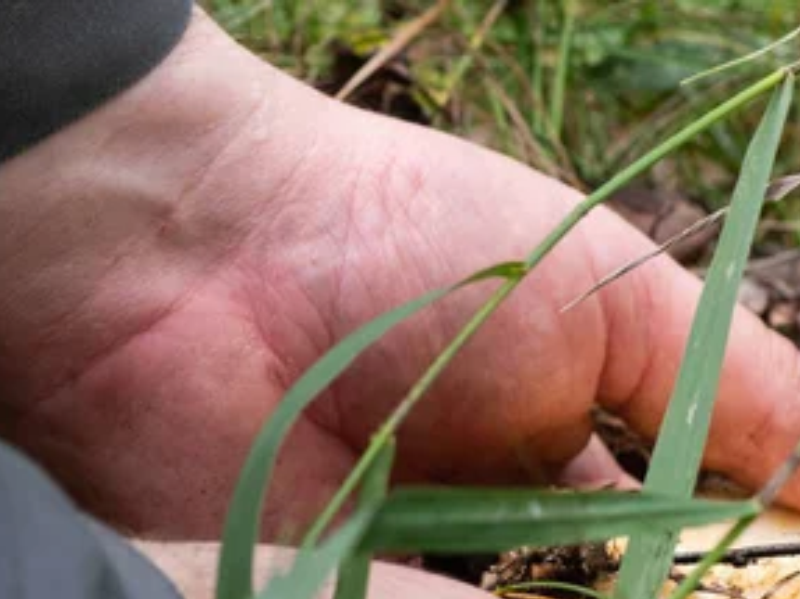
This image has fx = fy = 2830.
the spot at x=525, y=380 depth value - 593 millimeters
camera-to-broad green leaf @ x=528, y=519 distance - 401 millimeters
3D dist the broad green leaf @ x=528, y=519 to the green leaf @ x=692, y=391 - 79 millimeters
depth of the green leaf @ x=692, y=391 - 472 millimeters
